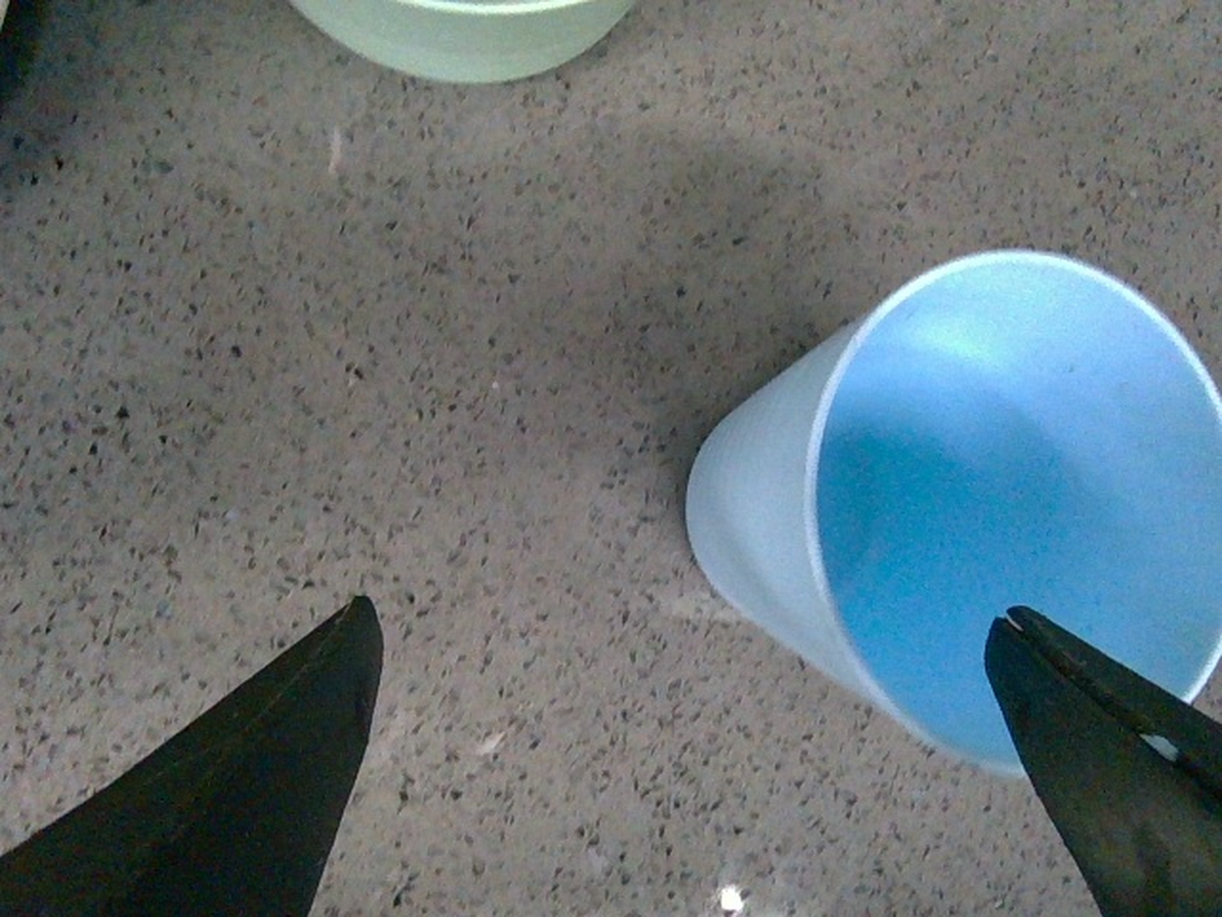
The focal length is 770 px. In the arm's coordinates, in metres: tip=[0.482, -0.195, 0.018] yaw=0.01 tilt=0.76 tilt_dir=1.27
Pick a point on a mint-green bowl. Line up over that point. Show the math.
Mint-green bowl: at (440, 39)
Going straight down, the gripper lands at: (547, 623)
Error right in the image ≈ -0.035 m
Error up in the image ≈ 0.115 m
Image right, in the arm's axes = (cos(yaw), sin(yaw)) = (cos(0.01), sin(0.01)) = (1.000, 0.010)
Image up, in the arm's axes = (-sin(yaw), cos(yaw)) = (-0.010, 1.000)
Move = error right × image right + error up × image up = -0.035 × (1.000, 0.010) + 0.115 × (-0.010, 1.000) = (-0.036, 0.115) m
Target = tip + move = (0.482, -0.195) + (-0.036, 0.115) = (0.446, -0.080) m
Distance to move = √((-0.036)² + 0.115²) = 0.121 m
Lined up before the move (within 0.02 m)? 0.121 ≥ 0.02, so no
